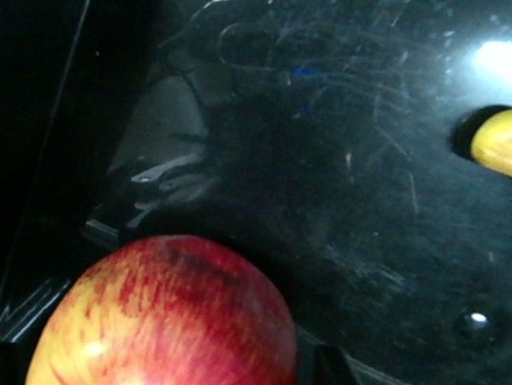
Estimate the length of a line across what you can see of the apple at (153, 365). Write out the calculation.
Physical size: about 6.4 cm
Opposite edges: (30, 365), (296, 365)
Apparent size = 296 - 30 = 266 px
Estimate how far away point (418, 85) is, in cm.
14.7
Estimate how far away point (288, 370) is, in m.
0.126
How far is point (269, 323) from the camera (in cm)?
13.1
